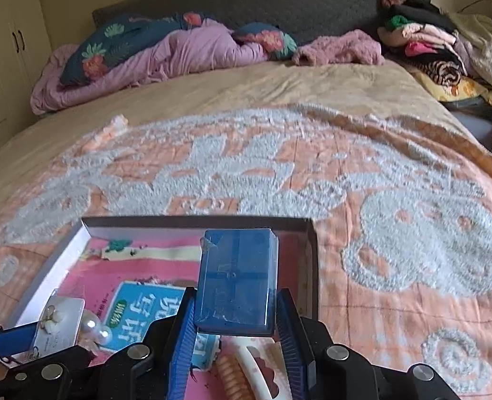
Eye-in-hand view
Looking through the camera, the surface at (188, 303) is about 4 inches away.
The bed near (335, 160) sits 18 inches from the camera.
Of the surface at (279, 36) and the surface at (131, 294), the lower depth value goes to the surface at (131, 294).
The Euclidean distance from the surface at (94, 237) to the bed near (335, 160) measures 15 inches.
Seen from the camera, the surface at (425, 78) lies further off than the surface at (377, 140) by about 23 inches.
The distance separating the surface at (188, 303) and the surface at (377, 140) is roughly 21 inches.
Between the surface at (94, 237) and the surface at (132, 72), the more distant from the lens is the surface at (132, 72).
